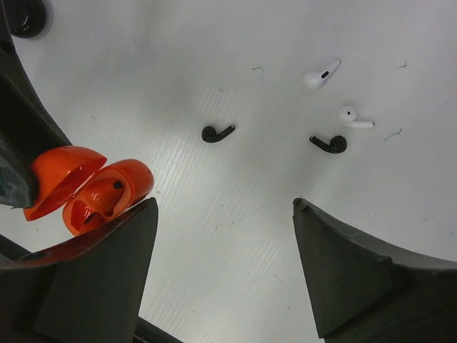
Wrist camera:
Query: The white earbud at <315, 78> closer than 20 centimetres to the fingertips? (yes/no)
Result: Yes
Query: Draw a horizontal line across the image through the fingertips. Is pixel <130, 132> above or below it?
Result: Above
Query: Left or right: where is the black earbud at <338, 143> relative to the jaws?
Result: Right
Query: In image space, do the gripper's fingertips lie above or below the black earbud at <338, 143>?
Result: Below
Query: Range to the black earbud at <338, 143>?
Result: 24.7 centimetres
